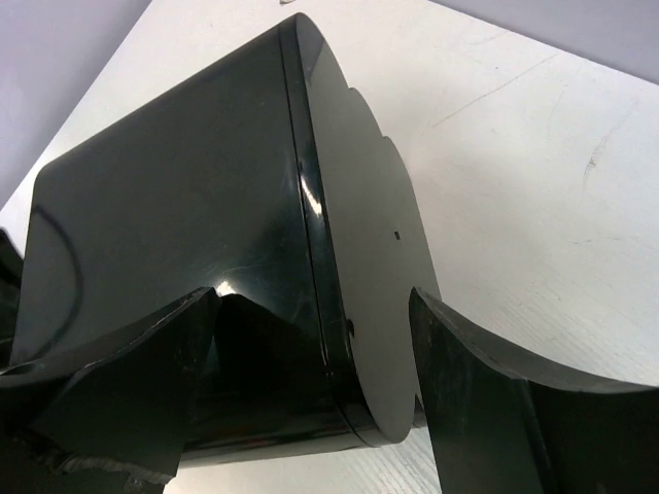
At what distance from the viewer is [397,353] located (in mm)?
161

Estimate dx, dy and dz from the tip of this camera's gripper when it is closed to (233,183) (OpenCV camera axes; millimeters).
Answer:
(-31, -44, 8)

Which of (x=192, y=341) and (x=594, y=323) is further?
(x=594, y=323)

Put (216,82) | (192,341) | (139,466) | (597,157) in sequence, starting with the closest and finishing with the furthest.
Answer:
1. (139,466)
2. (192,341)
3. (216,82)
4. (597,157)

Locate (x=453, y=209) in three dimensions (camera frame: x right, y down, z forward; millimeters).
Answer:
(95, -34, 310)

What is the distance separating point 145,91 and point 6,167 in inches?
12.03

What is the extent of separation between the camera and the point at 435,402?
0.114m

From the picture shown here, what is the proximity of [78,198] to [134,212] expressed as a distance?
52 mm

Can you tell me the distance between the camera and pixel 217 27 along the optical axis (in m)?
0.512

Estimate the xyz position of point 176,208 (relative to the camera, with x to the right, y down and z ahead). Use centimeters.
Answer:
(-6.5, -1.9, 17.0)

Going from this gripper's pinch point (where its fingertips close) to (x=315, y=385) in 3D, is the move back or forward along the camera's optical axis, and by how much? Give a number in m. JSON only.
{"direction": "back", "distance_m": 0.028}

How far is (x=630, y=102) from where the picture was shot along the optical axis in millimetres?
273

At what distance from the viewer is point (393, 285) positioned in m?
0.183

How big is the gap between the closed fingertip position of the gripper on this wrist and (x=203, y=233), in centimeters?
5.0

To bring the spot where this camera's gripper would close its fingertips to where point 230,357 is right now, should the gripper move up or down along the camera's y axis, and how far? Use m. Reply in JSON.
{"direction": "down", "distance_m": 0.019}

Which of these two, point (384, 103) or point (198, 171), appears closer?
point (198, 171)

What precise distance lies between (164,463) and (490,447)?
0.079 meters

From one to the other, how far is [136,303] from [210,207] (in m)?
0.053

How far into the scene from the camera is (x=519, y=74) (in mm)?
314

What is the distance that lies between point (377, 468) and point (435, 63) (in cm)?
33.2

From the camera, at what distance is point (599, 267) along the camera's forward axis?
0.256 metres

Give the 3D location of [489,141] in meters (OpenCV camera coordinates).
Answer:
(0.124, -0.087, 0.311)

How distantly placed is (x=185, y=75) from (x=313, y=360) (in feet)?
1.655

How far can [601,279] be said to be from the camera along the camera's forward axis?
9.98 inches

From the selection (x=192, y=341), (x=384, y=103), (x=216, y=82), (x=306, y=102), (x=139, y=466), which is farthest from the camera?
(x=384, y=103)

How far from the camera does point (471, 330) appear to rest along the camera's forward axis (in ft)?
0.333

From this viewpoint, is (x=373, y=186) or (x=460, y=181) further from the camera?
(x=460, y=181)
